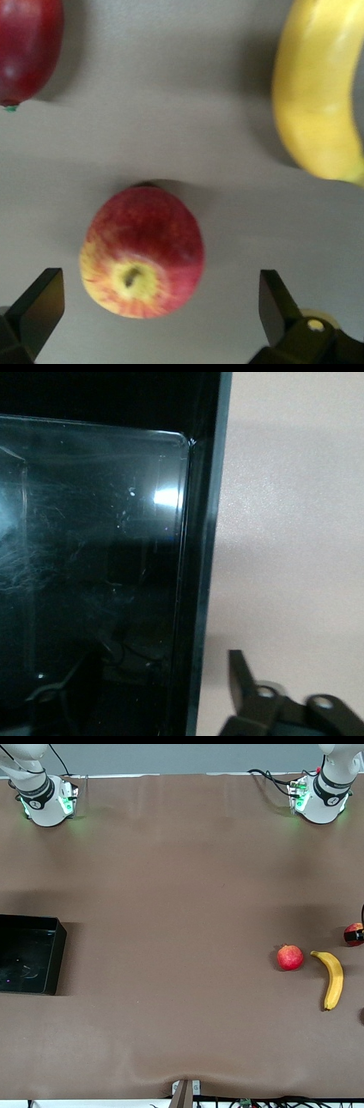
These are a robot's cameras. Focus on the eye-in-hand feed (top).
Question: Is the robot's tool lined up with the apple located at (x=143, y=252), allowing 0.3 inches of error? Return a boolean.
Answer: false

